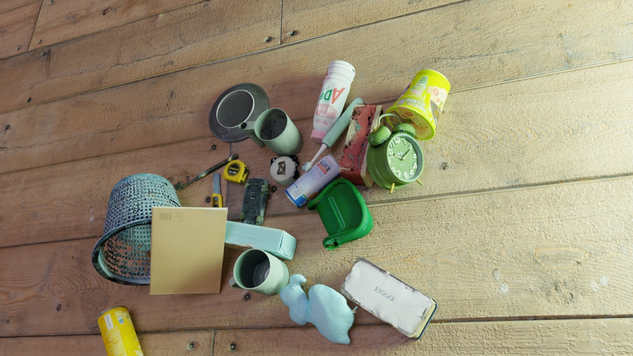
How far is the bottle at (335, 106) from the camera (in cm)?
106.9
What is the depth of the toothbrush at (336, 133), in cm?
103.0
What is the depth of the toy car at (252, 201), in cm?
105.6
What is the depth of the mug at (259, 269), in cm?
94.4
